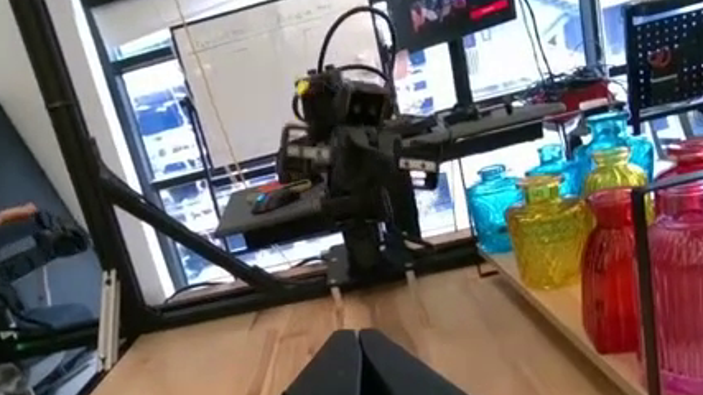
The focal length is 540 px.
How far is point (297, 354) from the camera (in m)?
0.610
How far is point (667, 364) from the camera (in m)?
0.315
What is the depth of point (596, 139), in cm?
59.3
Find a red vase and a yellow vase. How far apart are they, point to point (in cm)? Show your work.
Red vase: pixel (611, 288), depth: about 37.0 cm
Yellow vase: pixel (549, 223), depth: about 49.3 cm
Offset across the image: about 5.5 cm
Depth offset = 49.3 - 37.0 = 12.3 cm
Total distance = sqrt(offset across the image^2 + depth offset^2) = sqrt(5.5^2 + 12.3^2) = 13.5 cm
